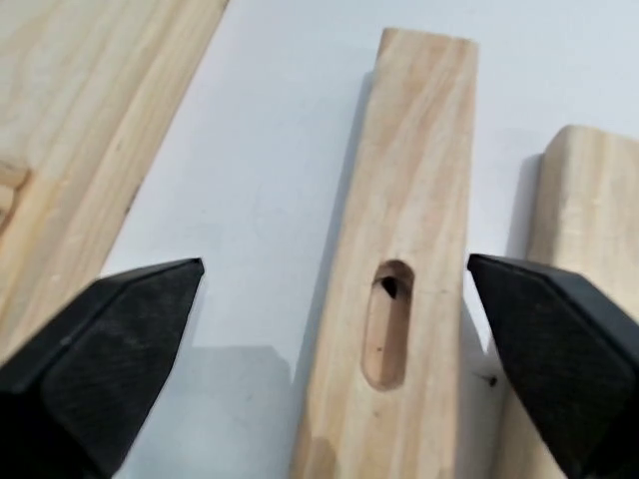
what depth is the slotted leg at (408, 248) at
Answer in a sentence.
The camera sees the slotted leg at (408, 248) at a depth of 9.1 cm.
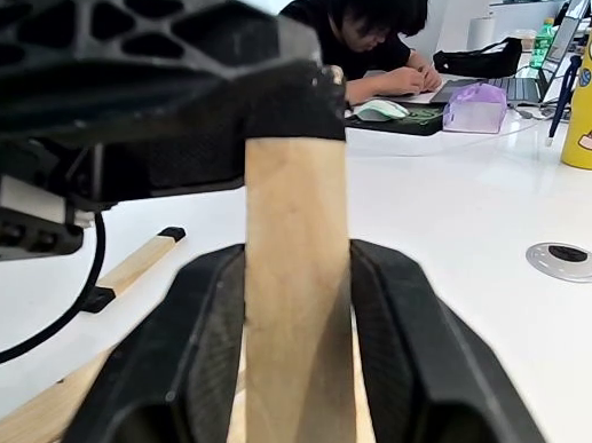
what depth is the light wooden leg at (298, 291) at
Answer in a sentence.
The camera sees the light wooden leg at (298, 291) at a depth of 8.7 cm.
